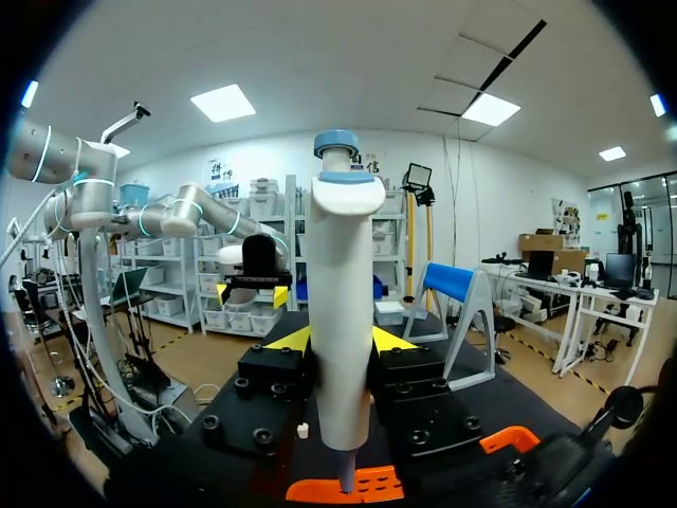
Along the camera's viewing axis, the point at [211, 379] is 1.37 m out.
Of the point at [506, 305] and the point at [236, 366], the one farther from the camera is the point at [506, 305].
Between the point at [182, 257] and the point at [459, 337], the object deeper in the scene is the point at [182, 257].
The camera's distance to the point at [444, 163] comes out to 2.71 m.
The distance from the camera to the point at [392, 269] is 2.70 m.
